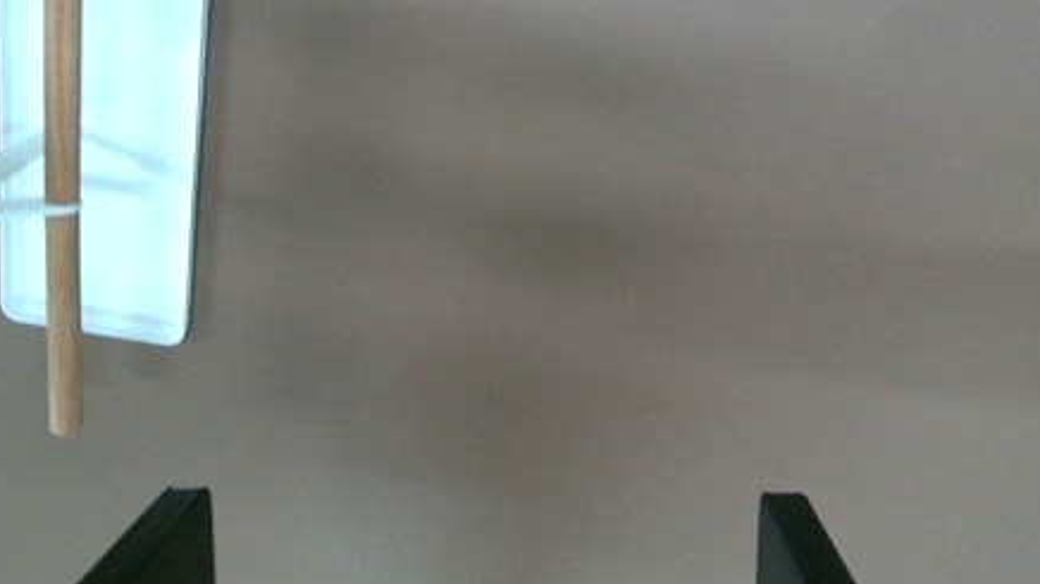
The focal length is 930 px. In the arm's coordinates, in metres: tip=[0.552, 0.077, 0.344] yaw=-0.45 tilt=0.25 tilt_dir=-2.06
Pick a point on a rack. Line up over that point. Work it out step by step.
Rack: pixel (101, 141)
Spot straight below the gripper: (535, 61)
Offset right in the image ≈ -0.234 m
Offset up in the image ≈ -0.038 m
Image right, in the arm's axes = (cos(yaw), sin(yaw)) = (cos(-0.45), sin(-0.45)) = (0.900, -0.435)
Image up, in the arm's axes = (-sin(yaw), cos(yaw)) = (0.435, 0.900)
Move = offset right × image right + offset up × image up = -0.234 × (0.900, -0.435) + (-0.038) × (0.435, 0.900) = (-0.227, 0.068) m
Target = tip + move = (0.552, 0.077) + (-0.227, 0.068) = (0.325, 0.145) m
Length of the move = √((-0.227)² + 0.068²) = 0.237 m
Lined up before moving (within 0.02 m)? 0.237 ≥ 0.02, so no
